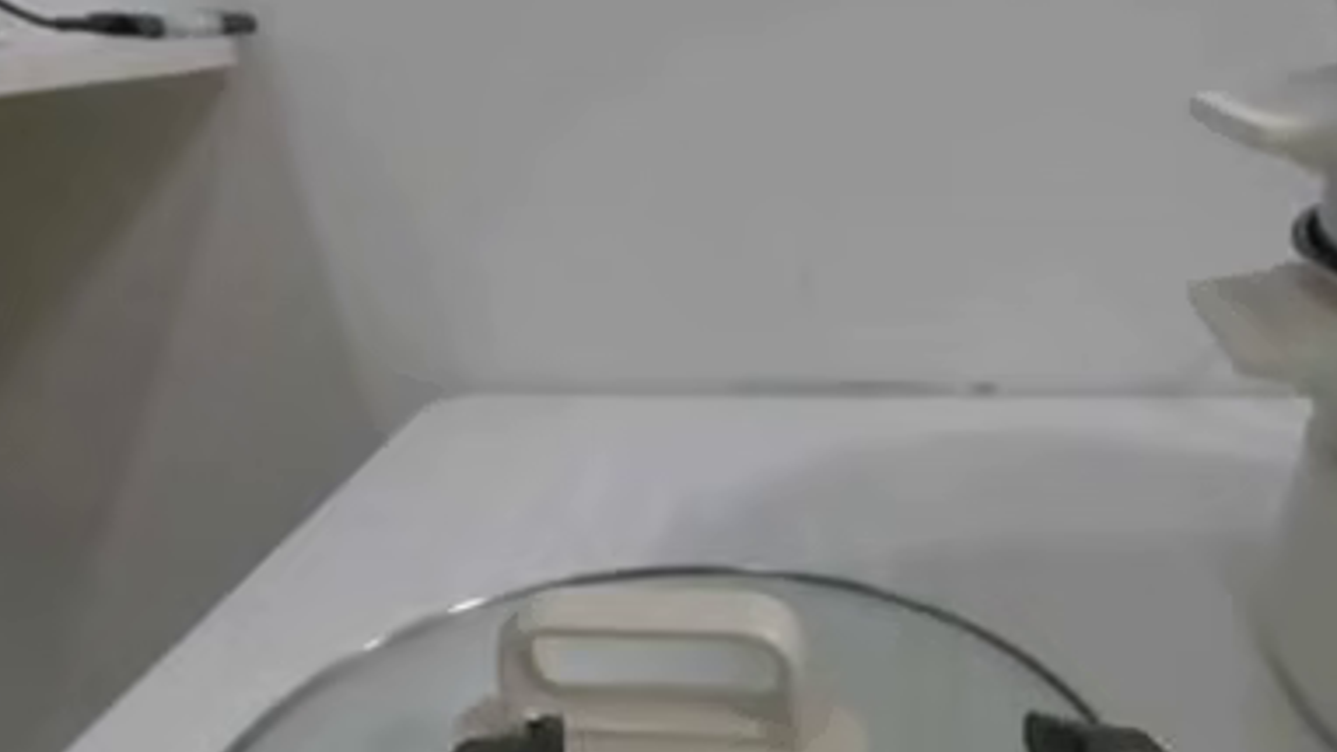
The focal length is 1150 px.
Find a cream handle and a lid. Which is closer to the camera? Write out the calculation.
Cream handle: at (631, 613), depth ≈ 31.6 cm
Lid: at (918, 683), depth ≈ 39.3 cm
Comparison: 31.6 < 39.3
Closer: cream handle
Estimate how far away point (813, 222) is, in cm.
64.6
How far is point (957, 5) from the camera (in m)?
0.594
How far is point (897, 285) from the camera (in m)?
0.654
